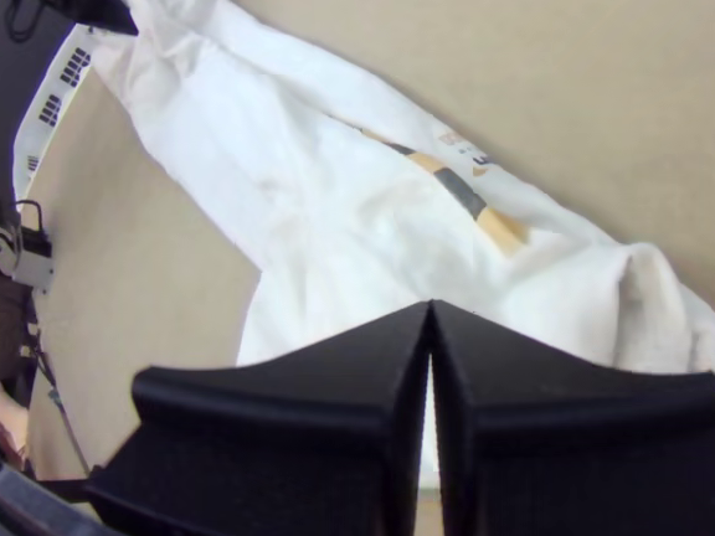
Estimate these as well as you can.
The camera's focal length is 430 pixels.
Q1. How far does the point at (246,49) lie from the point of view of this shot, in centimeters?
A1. Around 33.4 cm

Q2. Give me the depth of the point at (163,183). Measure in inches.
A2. Around 15.1 in

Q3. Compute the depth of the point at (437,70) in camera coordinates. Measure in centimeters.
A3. Around 25.7 cm

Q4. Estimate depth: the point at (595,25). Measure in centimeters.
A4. Around 20.6 cm

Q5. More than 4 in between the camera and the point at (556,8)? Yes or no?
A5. Yes

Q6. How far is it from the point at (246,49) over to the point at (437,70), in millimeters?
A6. Around 183 mm

